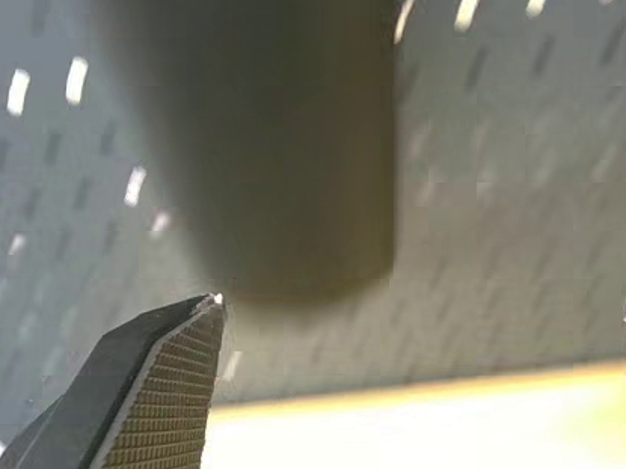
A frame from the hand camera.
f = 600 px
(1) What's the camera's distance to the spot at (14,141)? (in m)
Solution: 0.22 metres
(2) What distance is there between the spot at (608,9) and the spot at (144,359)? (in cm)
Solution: 17 centimetres
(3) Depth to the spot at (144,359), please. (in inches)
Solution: 3 inches
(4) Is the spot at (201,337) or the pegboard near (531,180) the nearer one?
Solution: The spot at (201,337)
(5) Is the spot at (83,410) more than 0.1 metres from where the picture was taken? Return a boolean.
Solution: False
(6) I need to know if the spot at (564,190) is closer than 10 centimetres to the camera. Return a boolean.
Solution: False
